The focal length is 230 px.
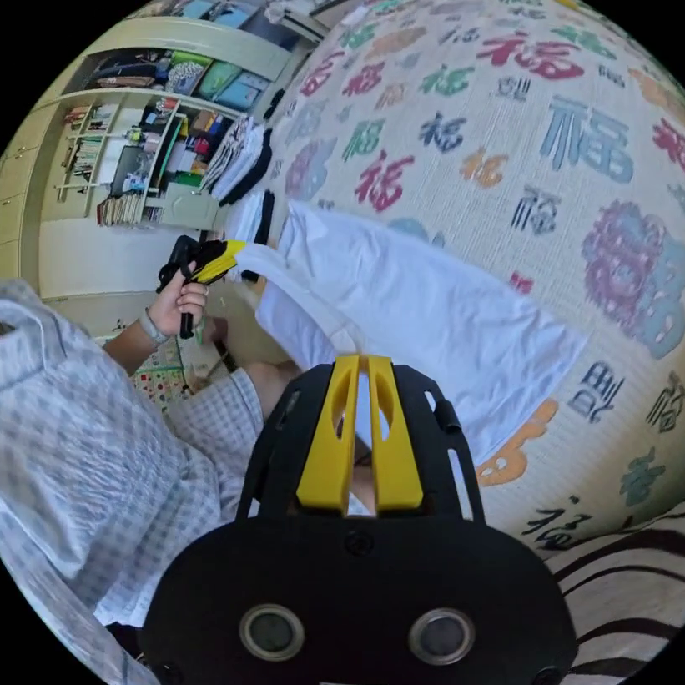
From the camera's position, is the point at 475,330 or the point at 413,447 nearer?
the point at 413,447

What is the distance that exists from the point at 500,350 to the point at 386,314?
17.7 centimetres

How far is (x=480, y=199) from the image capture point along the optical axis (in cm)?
25.0

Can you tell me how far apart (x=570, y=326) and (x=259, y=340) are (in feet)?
5.54

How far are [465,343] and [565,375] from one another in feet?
0.45

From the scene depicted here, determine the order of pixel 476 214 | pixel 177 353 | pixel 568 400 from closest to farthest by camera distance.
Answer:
pixel 568 400 < pixel 476 214 < pixel 177 353

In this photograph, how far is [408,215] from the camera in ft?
1.07

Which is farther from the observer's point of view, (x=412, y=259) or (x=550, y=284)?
(x=412, y=259)

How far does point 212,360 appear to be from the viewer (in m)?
1.89

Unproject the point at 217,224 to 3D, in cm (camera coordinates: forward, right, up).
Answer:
(205.8, -127.6, 121.1)

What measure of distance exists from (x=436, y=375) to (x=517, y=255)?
0.19 metres

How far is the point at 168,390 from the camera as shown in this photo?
56.24 inches

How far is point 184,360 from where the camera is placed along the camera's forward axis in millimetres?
1755

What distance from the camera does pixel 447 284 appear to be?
295 millimetres

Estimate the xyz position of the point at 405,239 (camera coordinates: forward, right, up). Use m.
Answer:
(0.333, 0.093, 0.158)

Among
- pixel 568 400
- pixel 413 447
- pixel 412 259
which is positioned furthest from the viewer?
pixel 412 259

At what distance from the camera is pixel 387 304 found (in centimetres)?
36.2

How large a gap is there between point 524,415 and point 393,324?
22.8 centimetres

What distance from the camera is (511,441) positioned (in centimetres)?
24.0

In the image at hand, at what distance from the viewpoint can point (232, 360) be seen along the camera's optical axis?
1.96 m

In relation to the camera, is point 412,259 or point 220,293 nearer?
point 412,259

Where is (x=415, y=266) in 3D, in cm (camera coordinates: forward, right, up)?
(32.6, 10.6, 11.3)

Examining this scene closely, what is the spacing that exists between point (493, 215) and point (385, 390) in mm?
294
